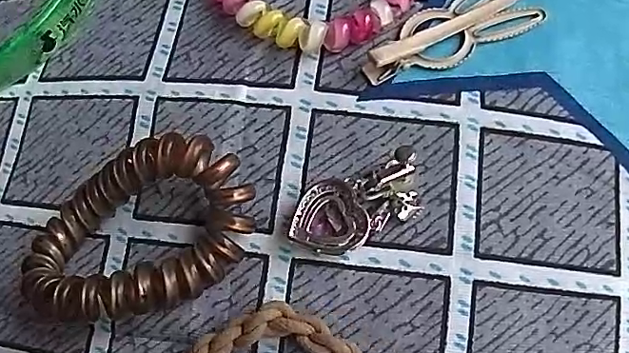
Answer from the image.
* **the heart pendant aperture needed (inches):** 0.7
* **d(the heart pendant located at (327, 223), the pale hair clip located at (481, 12)) (inches):** 2.9
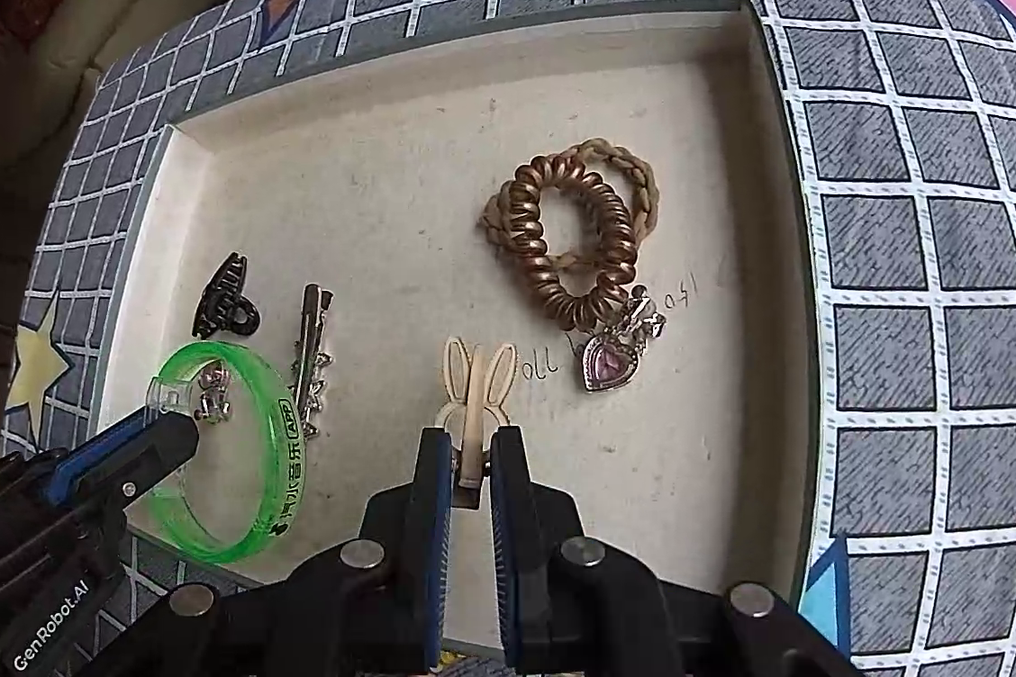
* **d(the cream rabbit clip located at (477, 381), the heart pendant located at (607, 360)) (inches):** 1.9
